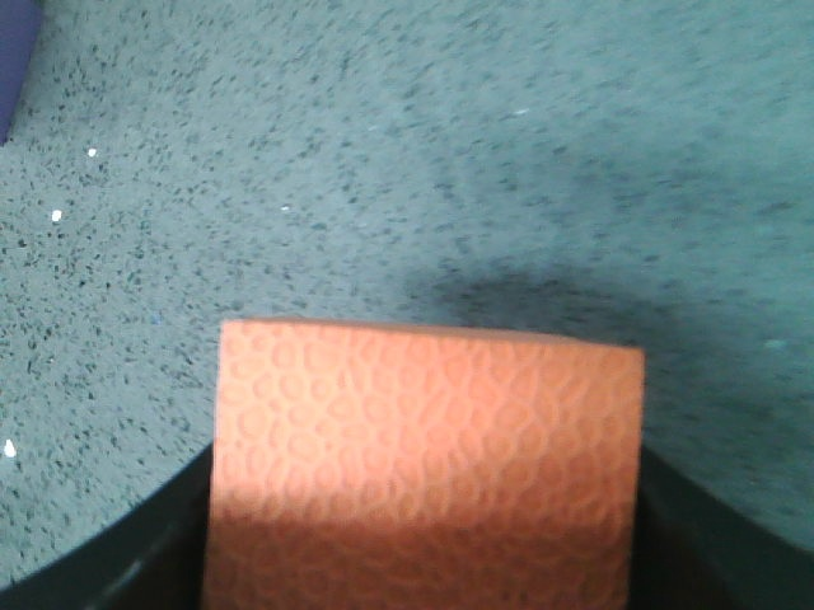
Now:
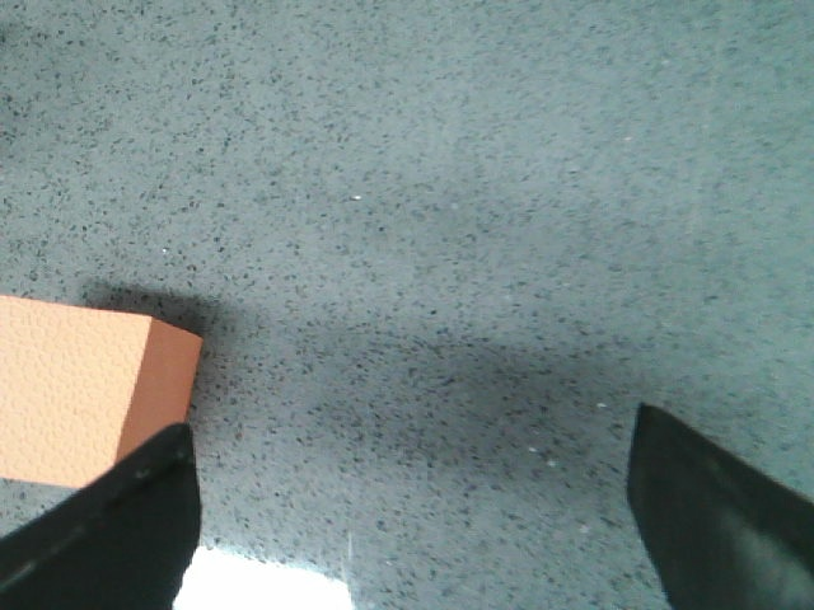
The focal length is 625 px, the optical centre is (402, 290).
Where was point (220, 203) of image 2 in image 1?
[348, 141]
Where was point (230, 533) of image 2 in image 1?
hidden
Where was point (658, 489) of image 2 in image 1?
on the gripper
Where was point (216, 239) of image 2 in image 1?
[348, 187]
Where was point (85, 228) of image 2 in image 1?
[193, 190]
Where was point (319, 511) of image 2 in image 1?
hidden
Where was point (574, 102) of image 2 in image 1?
out of view
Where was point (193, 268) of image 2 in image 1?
[323, 227]
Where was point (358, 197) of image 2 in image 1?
[527, 110]
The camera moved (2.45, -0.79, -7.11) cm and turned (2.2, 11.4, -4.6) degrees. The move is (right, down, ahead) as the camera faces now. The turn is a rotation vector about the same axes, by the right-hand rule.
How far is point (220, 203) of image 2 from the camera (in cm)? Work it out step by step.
Same point in image 1: (348, 141)
Lens distortion: small
Without the rotation = (348, 141) rotated by (-2.2, -11.4, 4.6) degrees = (232, 152)
Disparity in y = 152 - 203 = -51 px
Pixels from centre = 152 - 290 = -138 px
Depth = (focal length * move down - pixels from centre * move ahead) / disparity = (625 * (-0.79) - (-138) * (-7.11)) / (-51) = (-493.75 - 981.18) / (-51) = -1474.93 / (-51) = 28.9 cm
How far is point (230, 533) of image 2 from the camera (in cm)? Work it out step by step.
Same point in image 1: hidden, so can't triangulate
Estimated depth ≈ 25.9 cm
